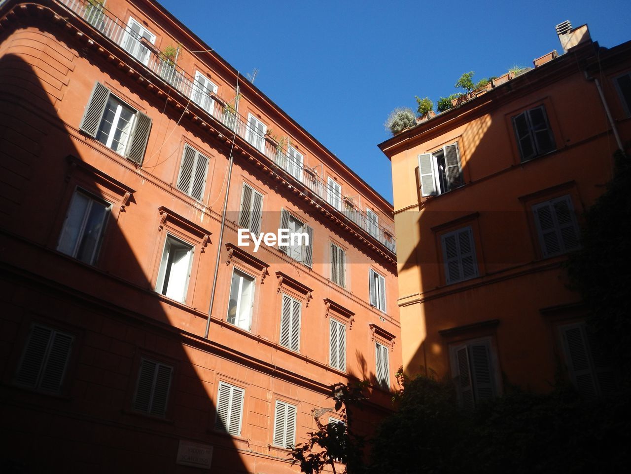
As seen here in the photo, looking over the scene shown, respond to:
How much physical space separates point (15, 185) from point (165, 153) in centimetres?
502

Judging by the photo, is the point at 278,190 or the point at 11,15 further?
the point at 278,190

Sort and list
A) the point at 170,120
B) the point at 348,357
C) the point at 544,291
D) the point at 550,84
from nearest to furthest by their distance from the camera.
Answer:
the point at 544,291, the point at 550,84, the point at 170,120, the point at 348,357

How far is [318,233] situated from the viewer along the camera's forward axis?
71.0 feet

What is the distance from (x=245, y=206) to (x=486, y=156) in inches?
334

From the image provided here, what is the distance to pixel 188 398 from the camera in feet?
46.0

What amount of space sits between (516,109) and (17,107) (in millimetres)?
13299

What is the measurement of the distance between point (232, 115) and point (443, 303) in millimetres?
11154

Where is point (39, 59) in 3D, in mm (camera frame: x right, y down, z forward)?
(-7536, -4856, 13992)

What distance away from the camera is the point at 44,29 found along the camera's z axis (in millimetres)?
14453

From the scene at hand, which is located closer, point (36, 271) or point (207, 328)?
point (36, 271)

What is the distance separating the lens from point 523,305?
37.9 feet

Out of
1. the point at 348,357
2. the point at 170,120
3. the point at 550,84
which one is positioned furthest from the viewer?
the point at 348,357

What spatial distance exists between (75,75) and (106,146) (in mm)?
2249

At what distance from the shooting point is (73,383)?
11.8m

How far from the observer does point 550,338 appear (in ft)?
35.4

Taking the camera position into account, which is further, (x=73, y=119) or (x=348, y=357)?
(x=348, y=357)

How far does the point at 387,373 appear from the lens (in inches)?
870

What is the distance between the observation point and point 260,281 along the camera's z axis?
1770 cm

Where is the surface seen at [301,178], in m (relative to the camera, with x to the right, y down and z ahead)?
(-0.59, -2.51, 22.20)

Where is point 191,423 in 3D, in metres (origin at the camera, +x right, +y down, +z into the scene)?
(-3.36, 5.03, 13.81)

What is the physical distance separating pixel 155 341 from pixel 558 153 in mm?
11557

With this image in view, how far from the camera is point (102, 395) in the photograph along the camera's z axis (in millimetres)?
12242
